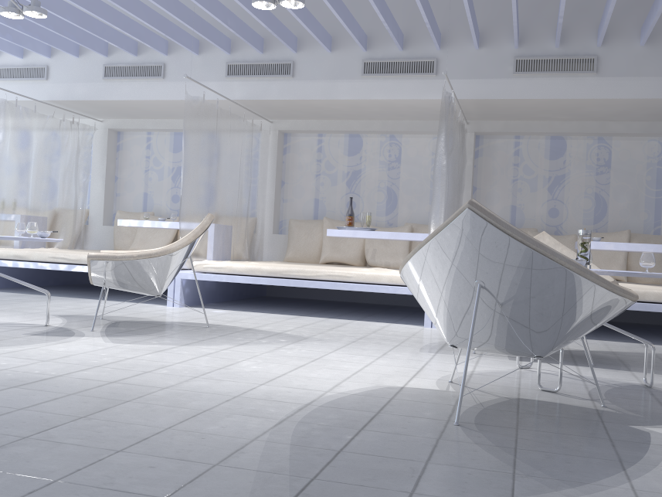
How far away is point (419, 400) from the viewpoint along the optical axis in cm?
262

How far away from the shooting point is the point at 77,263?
6152 millimetres

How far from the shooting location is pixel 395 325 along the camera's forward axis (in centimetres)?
529

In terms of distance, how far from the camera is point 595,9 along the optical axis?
19.4 ft

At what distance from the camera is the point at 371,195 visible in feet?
25.2

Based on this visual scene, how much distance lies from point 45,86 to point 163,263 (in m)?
4.30

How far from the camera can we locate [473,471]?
1783 millimetres

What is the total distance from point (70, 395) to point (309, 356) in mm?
1383

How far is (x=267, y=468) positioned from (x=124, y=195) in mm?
7325

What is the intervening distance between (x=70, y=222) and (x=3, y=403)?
19.8ft

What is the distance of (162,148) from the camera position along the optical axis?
842 cm

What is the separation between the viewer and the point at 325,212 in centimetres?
783

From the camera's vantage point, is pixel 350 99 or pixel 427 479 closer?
pixel 427 479

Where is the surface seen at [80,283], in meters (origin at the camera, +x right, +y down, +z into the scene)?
(-2.93, 0.41, 8.11)

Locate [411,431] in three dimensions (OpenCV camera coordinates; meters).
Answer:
(0.25, 0.58, 2.16)

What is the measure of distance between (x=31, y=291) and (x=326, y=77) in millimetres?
3538

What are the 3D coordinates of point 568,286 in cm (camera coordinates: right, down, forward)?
(80, 13, 229)

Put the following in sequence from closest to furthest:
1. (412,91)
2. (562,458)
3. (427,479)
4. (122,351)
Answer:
(427,479)
(562,458)
(122,351)
(412,91)

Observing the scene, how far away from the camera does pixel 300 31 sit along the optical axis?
21.9ft

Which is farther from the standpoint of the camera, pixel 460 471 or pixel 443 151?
pixel 443 151

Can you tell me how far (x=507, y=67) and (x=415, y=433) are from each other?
4738 mm

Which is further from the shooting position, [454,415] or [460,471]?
[454,415]

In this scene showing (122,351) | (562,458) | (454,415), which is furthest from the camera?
(122,351)
